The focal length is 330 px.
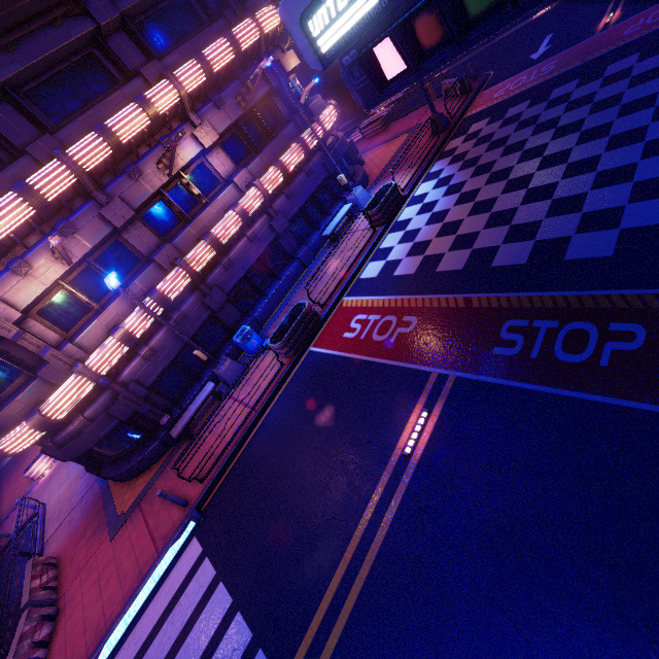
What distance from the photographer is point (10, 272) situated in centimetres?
1042

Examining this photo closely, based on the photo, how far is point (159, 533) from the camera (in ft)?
34.8

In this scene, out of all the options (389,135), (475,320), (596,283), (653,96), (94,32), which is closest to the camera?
(596,283)

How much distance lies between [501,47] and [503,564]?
30.3m

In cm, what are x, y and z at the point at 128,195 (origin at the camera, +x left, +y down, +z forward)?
(752, -502, 1230)

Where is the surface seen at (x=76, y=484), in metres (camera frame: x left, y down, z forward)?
(13.35, 8.19, 17.41)

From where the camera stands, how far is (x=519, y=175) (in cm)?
1176

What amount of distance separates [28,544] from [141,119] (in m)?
20.8

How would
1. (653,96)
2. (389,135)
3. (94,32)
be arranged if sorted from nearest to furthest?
1. (653,96)
2. (94,32)
3. (389,135)

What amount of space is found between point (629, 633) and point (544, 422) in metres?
2.93

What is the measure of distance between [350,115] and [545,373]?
45718 mm

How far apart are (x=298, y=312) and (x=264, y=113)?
10728 mm

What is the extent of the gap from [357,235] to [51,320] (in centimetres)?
1294

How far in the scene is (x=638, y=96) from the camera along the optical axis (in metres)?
10.6

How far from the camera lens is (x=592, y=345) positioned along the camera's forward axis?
655 cm

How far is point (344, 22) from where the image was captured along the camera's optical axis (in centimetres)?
417

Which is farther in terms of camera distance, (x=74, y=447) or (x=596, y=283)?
(x=74, y=447)

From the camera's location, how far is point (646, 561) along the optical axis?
4.38 m

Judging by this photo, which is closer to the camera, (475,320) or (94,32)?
(475,320)

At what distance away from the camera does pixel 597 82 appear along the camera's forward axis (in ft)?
41.3

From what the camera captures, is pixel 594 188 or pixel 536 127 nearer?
pixel 594 188

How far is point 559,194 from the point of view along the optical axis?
9.91 m

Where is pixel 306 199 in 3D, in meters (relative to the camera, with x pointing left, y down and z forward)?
(1.22, -6.85, 17.33)
